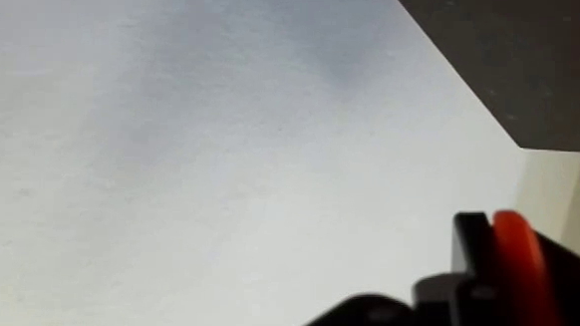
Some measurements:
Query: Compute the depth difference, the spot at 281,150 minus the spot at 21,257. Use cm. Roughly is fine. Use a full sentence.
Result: In this image, the spot at 281,150 is behind the spot at 21,257 by roughly 19 centimetres.
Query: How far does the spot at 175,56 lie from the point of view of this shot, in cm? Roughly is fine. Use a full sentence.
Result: The depth at the spot at 175,56 is 68 centimetres.
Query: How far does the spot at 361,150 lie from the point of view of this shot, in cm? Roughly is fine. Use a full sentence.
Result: The spot at 361,150 has a depth from the camera of 89 centimetres.
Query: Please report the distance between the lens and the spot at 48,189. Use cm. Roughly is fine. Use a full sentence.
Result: The z-distance from the camera to the spot at 48,189 is 61 centimetres.
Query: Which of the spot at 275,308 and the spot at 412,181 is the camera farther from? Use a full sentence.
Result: Checking the spot at 275,308 against the spot at 412,181, the farther from the camera turns out to be the spot at 412,181.
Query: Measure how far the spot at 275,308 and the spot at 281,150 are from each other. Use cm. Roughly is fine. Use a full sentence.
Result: A string stretched from the spot at 275,308 to the spot at 281,150 would measure 18 centimetres.
